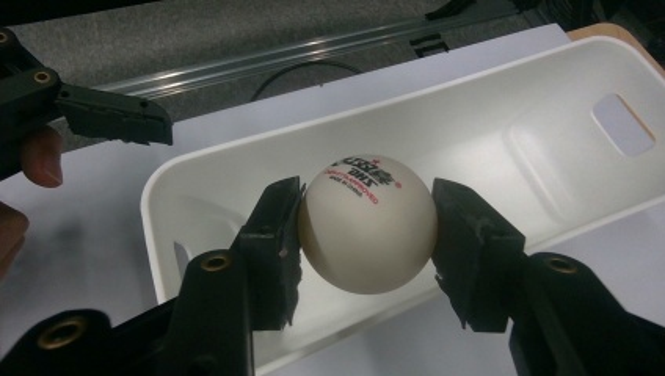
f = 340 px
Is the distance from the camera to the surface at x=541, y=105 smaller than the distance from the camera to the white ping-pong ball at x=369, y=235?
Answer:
no
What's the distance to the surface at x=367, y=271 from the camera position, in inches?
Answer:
3.3 inches
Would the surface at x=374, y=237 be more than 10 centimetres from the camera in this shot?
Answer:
no
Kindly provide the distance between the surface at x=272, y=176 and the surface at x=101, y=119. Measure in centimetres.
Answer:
8.8 centimetres
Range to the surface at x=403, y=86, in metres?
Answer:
0.298 metres
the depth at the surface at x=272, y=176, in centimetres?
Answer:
20.2 centimetres
